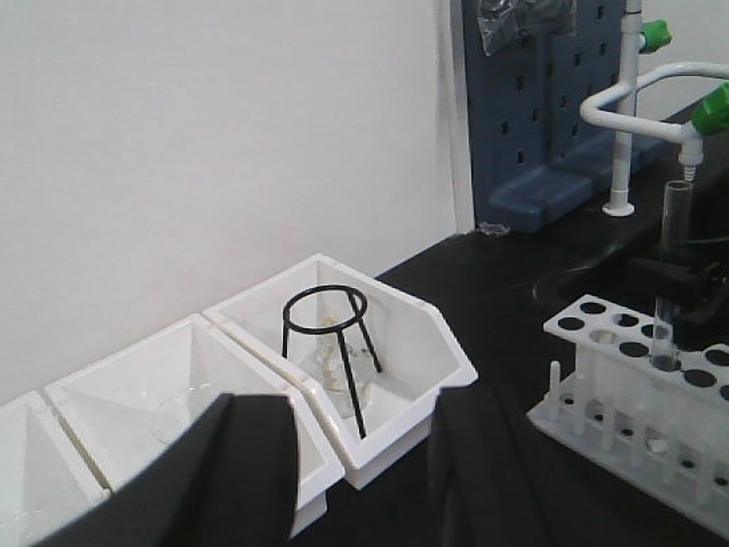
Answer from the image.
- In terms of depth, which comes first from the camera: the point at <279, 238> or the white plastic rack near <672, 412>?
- the white plastic rack near <672, 412>
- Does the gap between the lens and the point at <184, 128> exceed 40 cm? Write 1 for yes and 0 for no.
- 1
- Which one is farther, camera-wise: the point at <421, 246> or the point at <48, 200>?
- the point at <421, 246>
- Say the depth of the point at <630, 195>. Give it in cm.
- 103.4 cm
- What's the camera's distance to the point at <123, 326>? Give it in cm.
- 70.3 cm
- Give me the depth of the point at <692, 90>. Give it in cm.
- 138.4 cm
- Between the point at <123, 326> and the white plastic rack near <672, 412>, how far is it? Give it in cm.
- 53.3 cm
